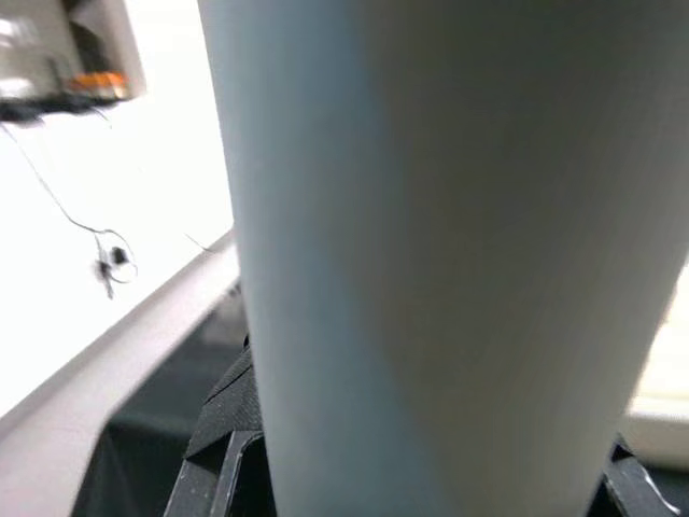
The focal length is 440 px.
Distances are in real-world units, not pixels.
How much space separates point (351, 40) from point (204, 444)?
0.201ft

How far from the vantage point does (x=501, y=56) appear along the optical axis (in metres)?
0.04

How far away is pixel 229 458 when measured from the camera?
0.212ft

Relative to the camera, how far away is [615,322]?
0.05 metres

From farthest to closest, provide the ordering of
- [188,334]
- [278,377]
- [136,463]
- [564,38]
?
[188,334]
[136,463]
[278,377]
[564,38]

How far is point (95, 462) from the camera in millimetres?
293

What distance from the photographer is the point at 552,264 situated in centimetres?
4.2

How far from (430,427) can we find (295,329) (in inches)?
0.75

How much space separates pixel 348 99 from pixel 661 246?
0.117ft

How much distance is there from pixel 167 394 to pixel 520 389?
344 millimetres

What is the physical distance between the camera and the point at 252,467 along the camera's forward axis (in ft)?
0.21

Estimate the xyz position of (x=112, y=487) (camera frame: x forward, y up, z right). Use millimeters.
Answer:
(291, -154, -154)

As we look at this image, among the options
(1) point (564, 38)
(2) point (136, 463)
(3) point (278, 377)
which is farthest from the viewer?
(2) point (136, 463)

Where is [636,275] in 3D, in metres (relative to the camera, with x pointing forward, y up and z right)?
(0.045, -0.002, 0.030)

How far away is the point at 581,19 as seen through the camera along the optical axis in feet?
0.11

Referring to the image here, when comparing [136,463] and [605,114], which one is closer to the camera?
[605,114]

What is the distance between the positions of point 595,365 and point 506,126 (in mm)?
30

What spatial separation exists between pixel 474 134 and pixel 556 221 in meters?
0.01

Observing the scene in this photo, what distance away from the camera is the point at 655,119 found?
0.126 feet

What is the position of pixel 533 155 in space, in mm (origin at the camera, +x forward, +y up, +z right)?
(38, 9, 16)

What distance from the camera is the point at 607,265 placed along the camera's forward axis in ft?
0.14

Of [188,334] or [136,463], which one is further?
[188,334]
